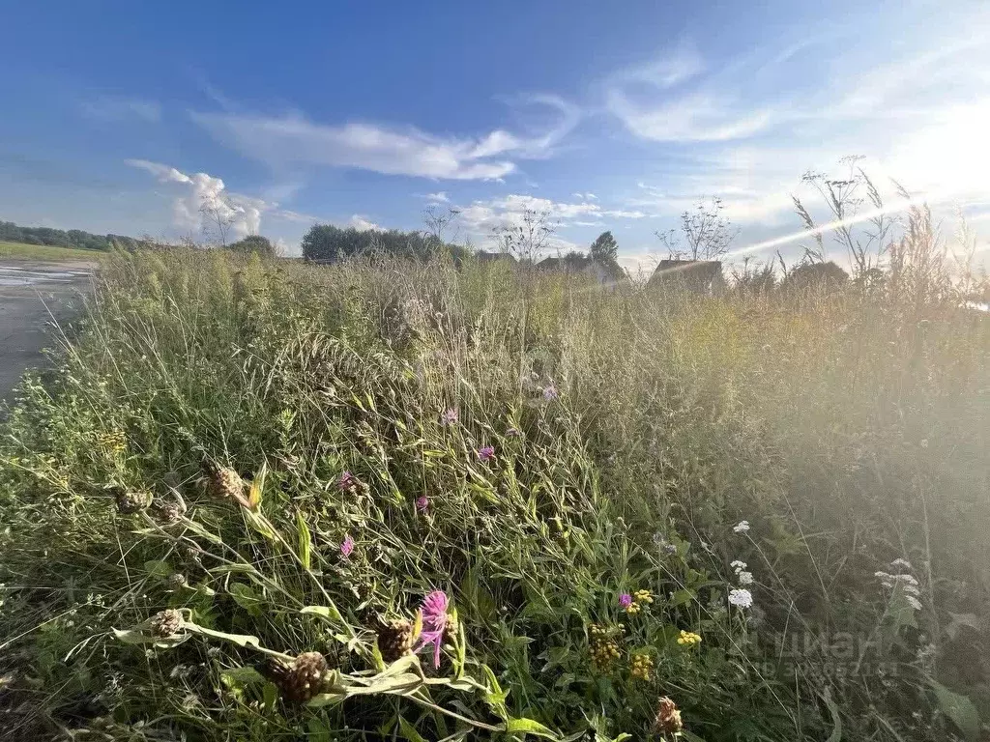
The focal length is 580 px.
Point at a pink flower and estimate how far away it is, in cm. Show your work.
Pixel: (434, 622)
Endpoints: (434, 666), (437, 589)
Size in pixels = sqrt((437 - 434)^2 + (666 - 589)^2) = 77 px
Real size: about 4.2 cm
Distance from the camera = focal length * real size / size in pixels = 580 * 4.2 / 77 = 31.6 cm
